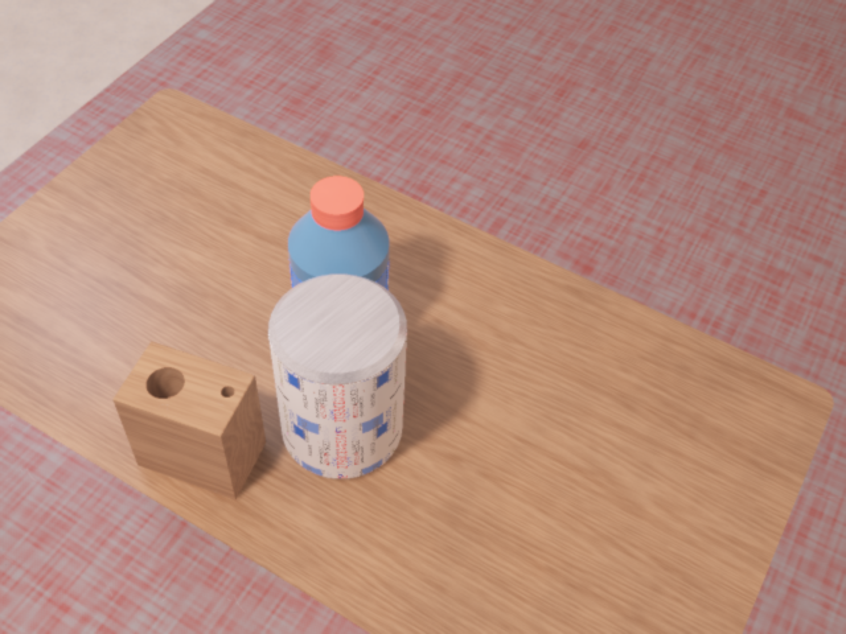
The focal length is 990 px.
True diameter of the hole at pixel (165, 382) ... 0.02 meters
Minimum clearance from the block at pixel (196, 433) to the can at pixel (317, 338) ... 0.01 meters
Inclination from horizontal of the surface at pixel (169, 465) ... 90°
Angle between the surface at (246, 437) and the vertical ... 0°
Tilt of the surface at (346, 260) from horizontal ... 56°
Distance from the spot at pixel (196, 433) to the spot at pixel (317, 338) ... 0.09 meters
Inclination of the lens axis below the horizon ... 52°
